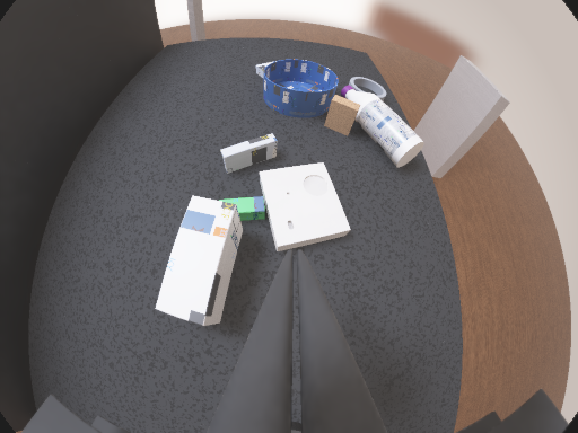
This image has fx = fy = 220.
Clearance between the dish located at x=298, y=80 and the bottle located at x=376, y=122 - 0.013 m
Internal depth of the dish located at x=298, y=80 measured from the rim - 0.058 m
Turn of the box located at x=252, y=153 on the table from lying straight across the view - 27 degrees
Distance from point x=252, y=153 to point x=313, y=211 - 0.119 m
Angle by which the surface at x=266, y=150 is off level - 89 degrees
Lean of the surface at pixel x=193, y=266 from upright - 90 degrees
